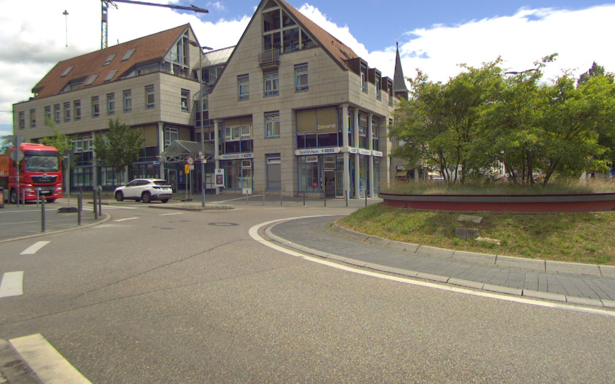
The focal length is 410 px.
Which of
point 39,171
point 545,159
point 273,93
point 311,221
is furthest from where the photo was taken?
point 273,93

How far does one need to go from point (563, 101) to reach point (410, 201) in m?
4.20

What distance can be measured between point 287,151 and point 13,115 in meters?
37.9

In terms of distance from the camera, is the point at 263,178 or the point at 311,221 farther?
the point at 263,178

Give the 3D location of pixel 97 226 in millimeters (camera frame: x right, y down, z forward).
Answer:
(-5975, 949, 11192)

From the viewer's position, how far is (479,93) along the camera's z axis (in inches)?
426

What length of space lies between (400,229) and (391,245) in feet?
2.39

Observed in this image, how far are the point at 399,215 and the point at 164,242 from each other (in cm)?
597

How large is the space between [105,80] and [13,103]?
57.9 ft

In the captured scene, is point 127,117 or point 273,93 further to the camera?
point 127,117

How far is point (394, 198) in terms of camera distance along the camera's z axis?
12.3 metres

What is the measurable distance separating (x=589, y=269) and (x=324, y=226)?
21.9 feet

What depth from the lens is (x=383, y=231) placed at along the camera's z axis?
33.4ft

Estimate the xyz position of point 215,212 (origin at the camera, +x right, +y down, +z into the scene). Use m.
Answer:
(-3.88, 0.84, 16.96)

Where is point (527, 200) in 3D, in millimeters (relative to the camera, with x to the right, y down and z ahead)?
(5149, 167, 9980)

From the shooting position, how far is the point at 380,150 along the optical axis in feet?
127

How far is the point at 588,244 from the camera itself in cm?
816

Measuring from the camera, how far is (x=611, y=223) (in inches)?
352

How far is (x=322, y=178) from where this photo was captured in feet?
109

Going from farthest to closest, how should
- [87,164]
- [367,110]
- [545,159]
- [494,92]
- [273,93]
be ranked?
[87,164] → [367,110] → [273,93] → [545,159] → [494,92]

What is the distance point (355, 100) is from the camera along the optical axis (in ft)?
105

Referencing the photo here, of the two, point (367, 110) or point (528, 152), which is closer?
point (528, 152)

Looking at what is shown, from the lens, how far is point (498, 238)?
8681 millimetres
